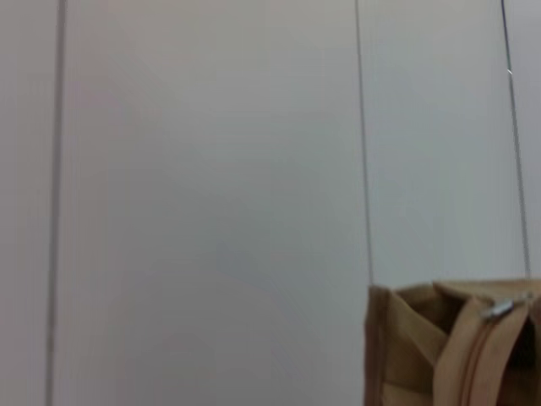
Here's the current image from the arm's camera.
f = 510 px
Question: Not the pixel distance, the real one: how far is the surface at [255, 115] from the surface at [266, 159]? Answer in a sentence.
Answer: The direct distance between the surface at [255, 115] and the surface at [266, 159] works out to 5.0 cm.

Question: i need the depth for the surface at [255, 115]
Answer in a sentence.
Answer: Looking through the camera, the surface at [255, 115] is about 57.1 cm away.

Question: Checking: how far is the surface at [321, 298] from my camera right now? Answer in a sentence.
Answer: The camera sees the surface at [321, 298] at a depth of 60.7 cm.

